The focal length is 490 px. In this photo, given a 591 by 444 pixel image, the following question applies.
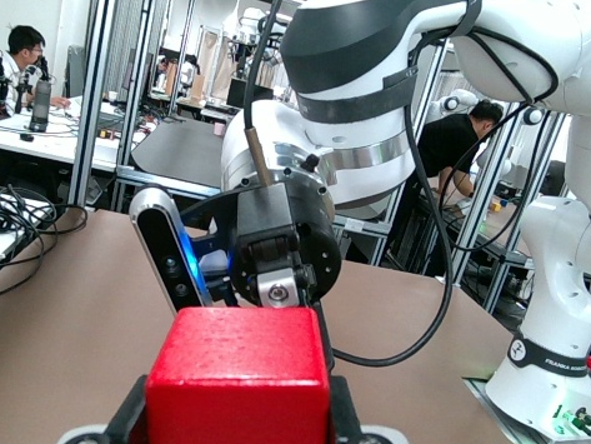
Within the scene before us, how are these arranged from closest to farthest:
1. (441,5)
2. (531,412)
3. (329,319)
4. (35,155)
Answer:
(441,5) → (531,412) → (329,319) → (35,155)

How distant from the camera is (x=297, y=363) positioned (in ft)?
0.450

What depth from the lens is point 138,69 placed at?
75.66 inches

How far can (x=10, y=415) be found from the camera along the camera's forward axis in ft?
1.916

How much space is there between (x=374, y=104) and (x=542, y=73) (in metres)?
0.209

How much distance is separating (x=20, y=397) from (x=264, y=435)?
62.8cm

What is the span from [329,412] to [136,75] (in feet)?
6.609

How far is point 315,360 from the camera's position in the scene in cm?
13.8

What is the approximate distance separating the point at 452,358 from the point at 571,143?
560 millimetres

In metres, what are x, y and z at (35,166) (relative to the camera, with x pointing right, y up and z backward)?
(-1.127, 0.238, -2.032)

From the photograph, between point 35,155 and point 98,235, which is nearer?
point 98,235

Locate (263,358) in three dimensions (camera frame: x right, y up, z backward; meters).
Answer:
(-0.009, -0.039, -0.139)

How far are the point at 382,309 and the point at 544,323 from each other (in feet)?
1.433

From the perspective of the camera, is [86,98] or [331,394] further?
[86,98]

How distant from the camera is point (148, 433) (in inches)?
5.36

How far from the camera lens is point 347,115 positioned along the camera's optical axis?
39.9 cm

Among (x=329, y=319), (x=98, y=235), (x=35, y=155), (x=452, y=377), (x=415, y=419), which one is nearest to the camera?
(x=415, y=419)

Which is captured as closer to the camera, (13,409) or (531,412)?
(13,409)

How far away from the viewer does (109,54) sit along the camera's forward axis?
1.276 meters

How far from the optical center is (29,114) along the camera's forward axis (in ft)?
8.195

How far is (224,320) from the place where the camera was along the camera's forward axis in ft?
0.527

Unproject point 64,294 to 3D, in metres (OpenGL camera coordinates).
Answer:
(-0.442, -0.139, -0.902)

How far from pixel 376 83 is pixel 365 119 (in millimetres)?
30
